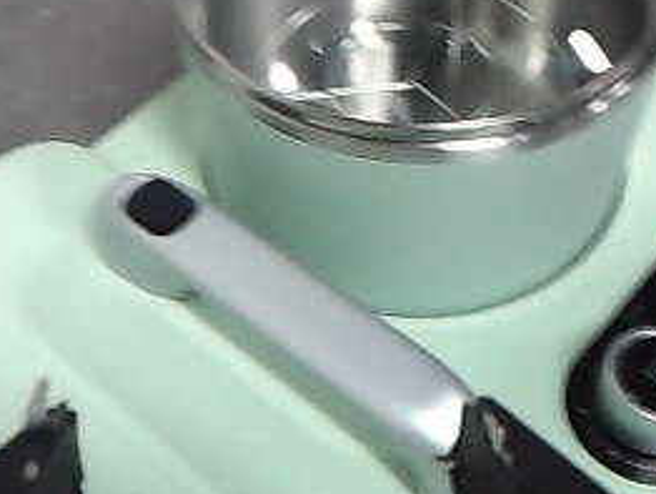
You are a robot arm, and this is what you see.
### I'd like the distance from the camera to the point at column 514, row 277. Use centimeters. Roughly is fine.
37 cm

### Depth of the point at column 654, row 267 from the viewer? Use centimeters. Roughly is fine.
39 cm

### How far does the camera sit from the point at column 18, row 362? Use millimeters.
337 mm

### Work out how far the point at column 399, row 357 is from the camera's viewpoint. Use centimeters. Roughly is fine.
29 cm

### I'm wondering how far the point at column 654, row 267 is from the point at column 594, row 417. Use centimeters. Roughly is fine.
6 cm

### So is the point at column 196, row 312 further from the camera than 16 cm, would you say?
yes

